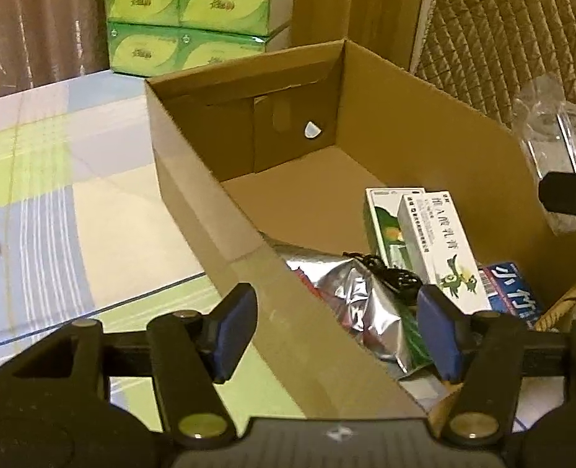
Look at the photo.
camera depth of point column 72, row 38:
51.1 in.
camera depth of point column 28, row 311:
13.1 in.
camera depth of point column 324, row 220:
16.9 in.
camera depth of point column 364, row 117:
17.9 in.
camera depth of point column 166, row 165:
14.2 in.
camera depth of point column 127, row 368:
3.8 in.
